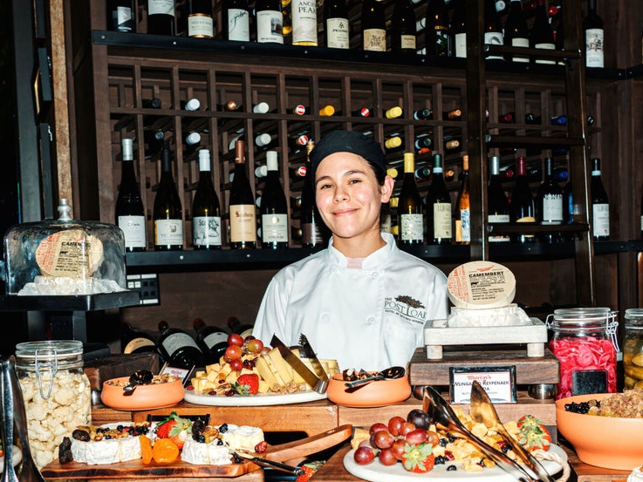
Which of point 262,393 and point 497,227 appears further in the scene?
point 497,227

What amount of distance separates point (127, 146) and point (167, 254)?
48cm

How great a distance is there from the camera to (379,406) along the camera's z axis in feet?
5.81

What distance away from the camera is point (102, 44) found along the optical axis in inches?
119

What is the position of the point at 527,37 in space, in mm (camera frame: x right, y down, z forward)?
(1112, -1092, 4088)

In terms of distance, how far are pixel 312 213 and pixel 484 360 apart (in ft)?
6.60

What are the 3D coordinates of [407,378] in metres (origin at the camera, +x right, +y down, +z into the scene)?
(0.22, 0.35, 1.86)

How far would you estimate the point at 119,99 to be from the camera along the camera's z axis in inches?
149

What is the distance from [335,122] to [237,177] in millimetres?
502

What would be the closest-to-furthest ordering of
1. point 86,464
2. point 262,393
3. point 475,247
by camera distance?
point 86,464 → point 262,393 → point 475,247

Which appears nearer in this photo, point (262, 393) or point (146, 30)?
point (262, 393)

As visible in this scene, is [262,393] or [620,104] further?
[620,104]

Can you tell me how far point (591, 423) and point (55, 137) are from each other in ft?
6.11

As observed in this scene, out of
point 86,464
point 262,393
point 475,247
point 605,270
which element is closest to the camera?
point 86,464

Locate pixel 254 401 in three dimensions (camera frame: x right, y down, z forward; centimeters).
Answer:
(-16, 40, 182)

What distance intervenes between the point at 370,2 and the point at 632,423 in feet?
9.50

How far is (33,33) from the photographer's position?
282 centimetres

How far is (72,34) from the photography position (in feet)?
11.7

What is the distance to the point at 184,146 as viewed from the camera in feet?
12.0

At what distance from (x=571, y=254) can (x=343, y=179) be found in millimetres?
1466

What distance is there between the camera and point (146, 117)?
11.9 ft

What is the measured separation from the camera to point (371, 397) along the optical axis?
1.76 meters

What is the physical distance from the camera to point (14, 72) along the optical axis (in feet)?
9.62
